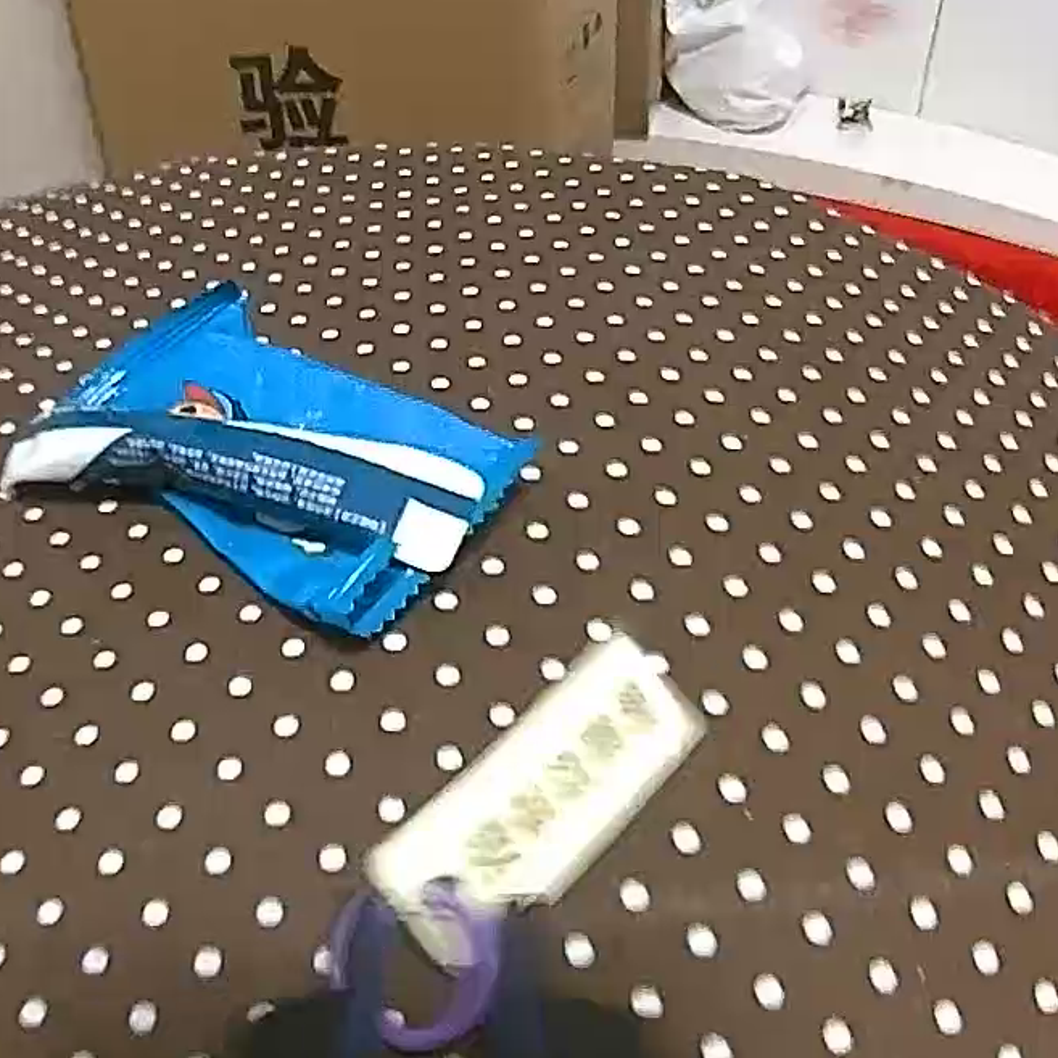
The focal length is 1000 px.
Looking through the camera, the tag located at (545, 799) is about 14.3 centimeters away.
The tag located at (545, 799) is approximately 2.3 centimeters in width.
